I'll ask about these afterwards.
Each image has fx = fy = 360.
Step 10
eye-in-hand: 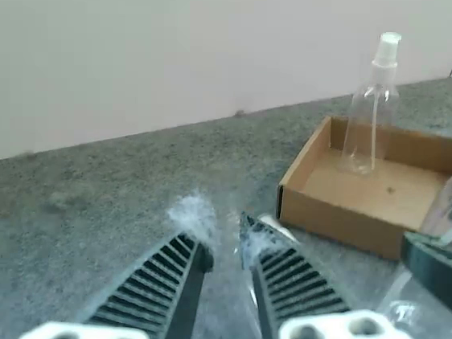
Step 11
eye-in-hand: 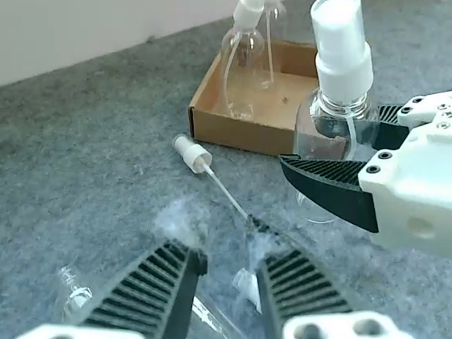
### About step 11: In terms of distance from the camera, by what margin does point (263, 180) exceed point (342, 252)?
Estimated 2.1 inches.

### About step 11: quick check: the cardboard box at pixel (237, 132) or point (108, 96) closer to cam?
The cardboard box at pixel (237, 132) is nearer.

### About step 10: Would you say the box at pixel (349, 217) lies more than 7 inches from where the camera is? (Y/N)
Y

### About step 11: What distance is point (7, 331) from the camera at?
I'd say 9.8 inches.

